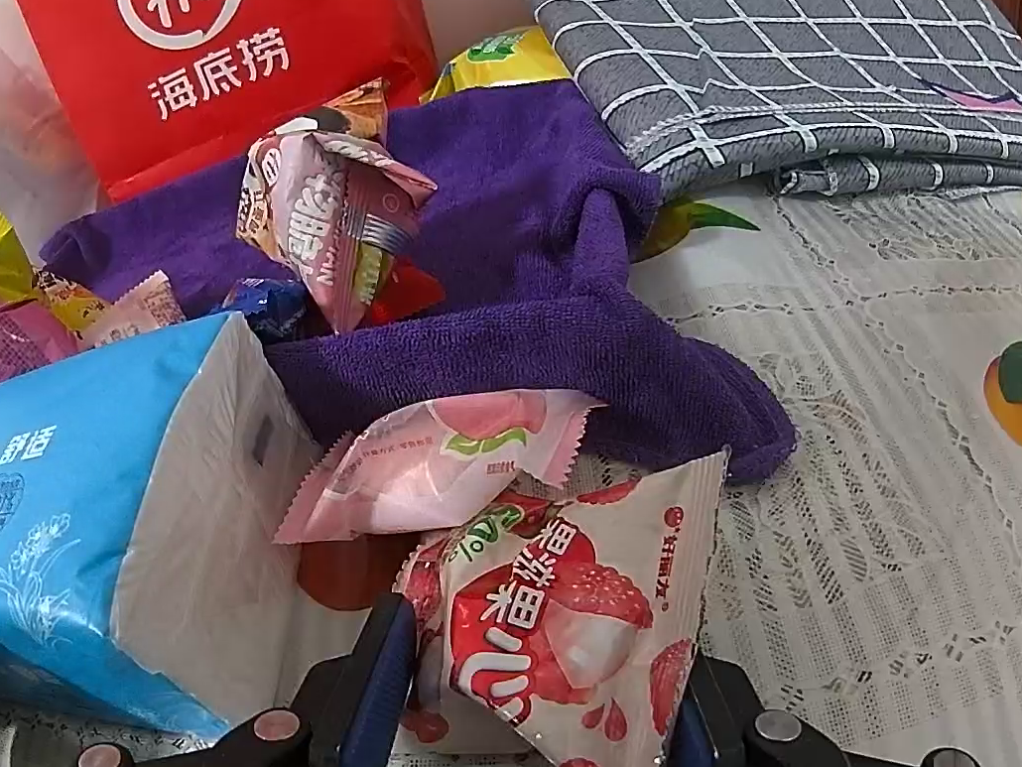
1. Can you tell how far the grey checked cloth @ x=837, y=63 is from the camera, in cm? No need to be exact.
approximately 25 centimeters
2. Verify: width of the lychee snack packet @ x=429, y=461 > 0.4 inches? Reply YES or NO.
YES
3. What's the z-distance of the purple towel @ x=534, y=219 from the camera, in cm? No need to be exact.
approximately 23 centimeters
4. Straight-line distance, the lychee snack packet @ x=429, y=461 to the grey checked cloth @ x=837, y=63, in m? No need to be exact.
approximately 0.31 meters
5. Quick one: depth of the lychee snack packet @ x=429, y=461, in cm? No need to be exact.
approximately 12 centimeters
